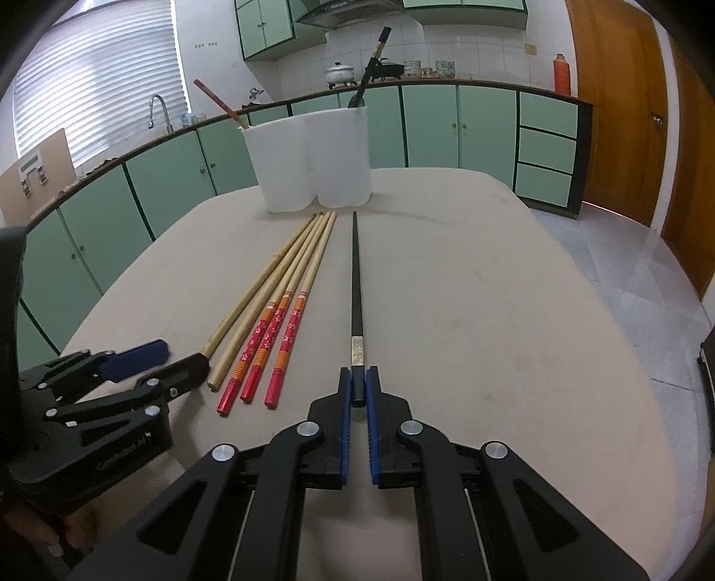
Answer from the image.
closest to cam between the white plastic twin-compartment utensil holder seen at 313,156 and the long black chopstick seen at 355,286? the long black chopstick
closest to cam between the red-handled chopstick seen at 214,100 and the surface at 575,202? the red-handled chopstick seen at 214,100
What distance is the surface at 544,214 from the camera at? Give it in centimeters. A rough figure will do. 136 centimeters
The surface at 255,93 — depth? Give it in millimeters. 1827 millimeters
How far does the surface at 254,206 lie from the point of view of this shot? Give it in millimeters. 383 millimeters
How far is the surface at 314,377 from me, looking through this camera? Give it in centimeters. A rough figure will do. 14 centimeters
